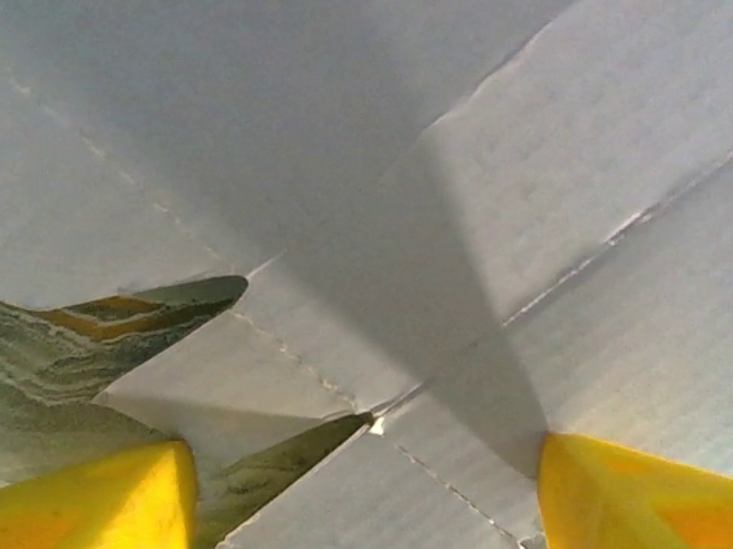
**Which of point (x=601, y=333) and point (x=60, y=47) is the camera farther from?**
point (x=601, y=333)

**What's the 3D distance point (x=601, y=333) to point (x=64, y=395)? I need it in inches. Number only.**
3.3

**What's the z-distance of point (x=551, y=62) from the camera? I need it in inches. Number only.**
3.1

